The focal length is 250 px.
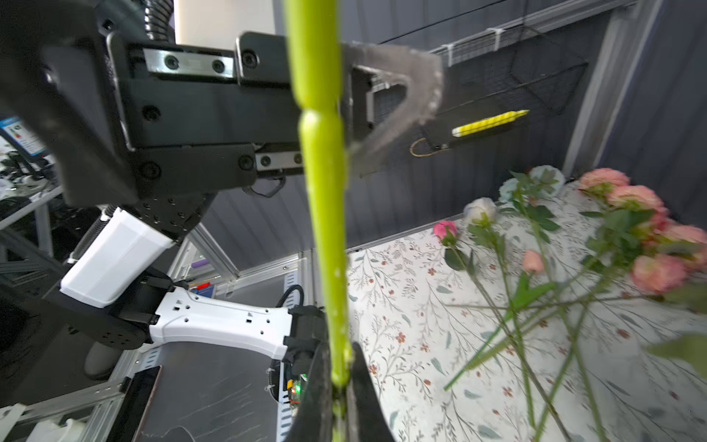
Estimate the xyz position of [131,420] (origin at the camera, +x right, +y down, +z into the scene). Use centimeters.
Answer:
(-43.1, 39.8, 51.2)

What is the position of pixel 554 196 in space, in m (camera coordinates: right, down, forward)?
(0.534, -0.045, 0.618)

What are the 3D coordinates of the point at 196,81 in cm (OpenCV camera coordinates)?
(-6.9, -6.0, 11.8)

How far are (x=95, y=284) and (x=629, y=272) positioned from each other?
0.811 m

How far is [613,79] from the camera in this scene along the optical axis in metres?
0.541

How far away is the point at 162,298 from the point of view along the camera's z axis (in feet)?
1.174

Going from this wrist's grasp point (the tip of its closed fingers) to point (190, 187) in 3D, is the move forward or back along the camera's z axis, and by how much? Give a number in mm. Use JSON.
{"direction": "forward", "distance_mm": 21}

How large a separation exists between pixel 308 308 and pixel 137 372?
496 millimetres

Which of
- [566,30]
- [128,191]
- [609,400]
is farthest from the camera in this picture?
[566,30]

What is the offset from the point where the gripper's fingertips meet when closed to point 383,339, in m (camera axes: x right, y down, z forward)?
(0.086, 0.183, 0.403)

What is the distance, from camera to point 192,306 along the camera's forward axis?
0.368m

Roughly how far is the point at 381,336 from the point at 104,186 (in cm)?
51.0

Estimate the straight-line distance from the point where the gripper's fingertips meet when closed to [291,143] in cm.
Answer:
10.4

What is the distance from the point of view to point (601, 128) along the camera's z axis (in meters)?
0.600

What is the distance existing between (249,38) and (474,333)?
0.531 m

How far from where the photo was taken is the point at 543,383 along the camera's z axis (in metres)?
0.383

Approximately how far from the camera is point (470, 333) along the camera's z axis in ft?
1.512

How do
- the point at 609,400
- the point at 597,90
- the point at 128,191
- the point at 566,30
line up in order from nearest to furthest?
the point at 128,191
the point at 609,400
the point at 566,30
the point at 597,90

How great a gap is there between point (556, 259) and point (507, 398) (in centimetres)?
28.8

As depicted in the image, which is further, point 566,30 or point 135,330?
point 566,30

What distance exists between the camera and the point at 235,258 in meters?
0.726

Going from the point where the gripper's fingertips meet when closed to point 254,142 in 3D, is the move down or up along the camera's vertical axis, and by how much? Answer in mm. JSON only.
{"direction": "up", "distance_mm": 86}

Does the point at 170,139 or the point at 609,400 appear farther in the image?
the point at 609,400

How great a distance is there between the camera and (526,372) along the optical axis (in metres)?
0.397

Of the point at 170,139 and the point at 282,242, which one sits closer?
the point at 170,139

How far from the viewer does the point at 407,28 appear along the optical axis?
45.5 centimetres

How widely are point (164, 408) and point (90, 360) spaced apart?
0.923 m
